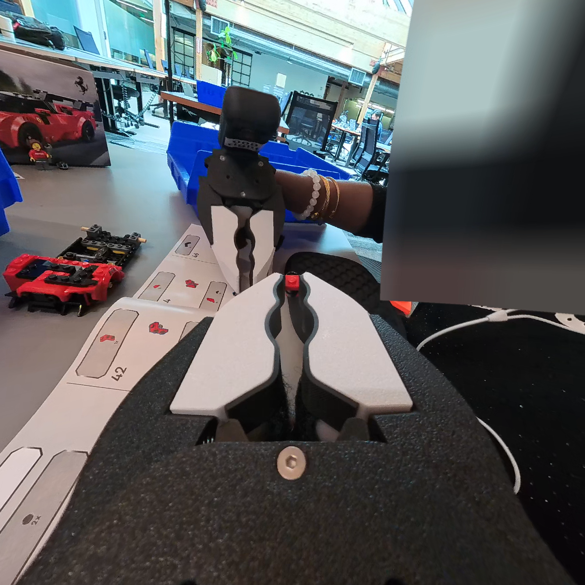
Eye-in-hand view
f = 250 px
How far is pixel x=361, y=343 away from the small red brick near x=291, y=281? (in cm)
=> ~6.2 centimeters
Pixel x=13, y=27 is further than the small red brick near x=291, y=281 by how much? (in cm)
=> ~184.2 centimeters
what depth is pixel x=15, y=233 at
(in cm)
=> ~26.2 centimeters
What is the depth value of the grey table near x=126, y=202? (in cm)
=> ~38.0 centimeters
